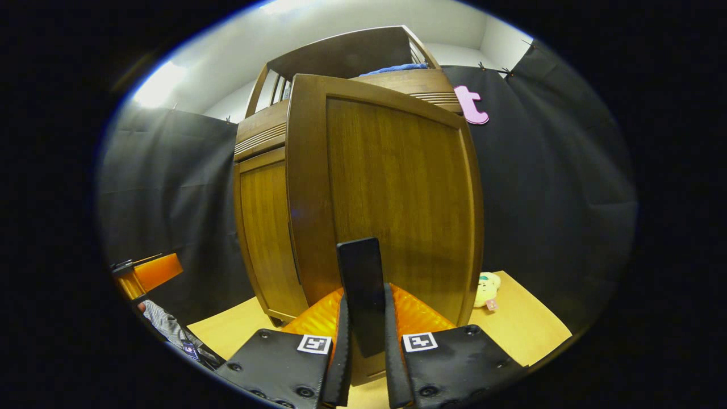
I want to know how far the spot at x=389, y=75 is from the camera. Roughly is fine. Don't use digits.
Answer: ninety-seven millimetres
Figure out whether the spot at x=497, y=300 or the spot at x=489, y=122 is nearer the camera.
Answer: the spot at x=497, y=300
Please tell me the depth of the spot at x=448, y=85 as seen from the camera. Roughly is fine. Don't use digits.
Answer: eighty-seven millimetres
